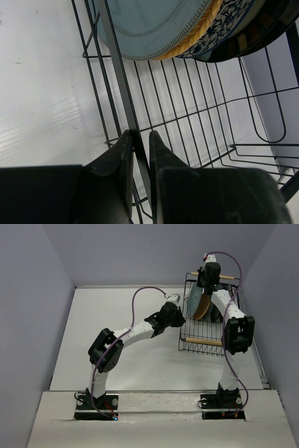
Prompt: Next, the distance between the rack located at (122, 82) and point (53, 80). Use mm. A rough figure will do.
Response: 149 mm

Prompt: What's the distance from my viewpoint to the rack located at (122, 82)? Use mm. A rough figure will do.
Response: 131 mm

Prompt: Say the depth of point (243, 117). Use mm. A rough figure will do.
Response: 445 mm

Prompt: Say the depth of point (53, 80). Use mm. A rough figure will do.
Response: 234 mm

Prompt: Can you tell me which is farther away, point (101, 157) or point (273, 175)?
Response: Point (273, 175)

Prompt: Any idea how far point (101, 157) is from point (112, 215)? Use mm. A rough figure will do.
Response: 29 mm

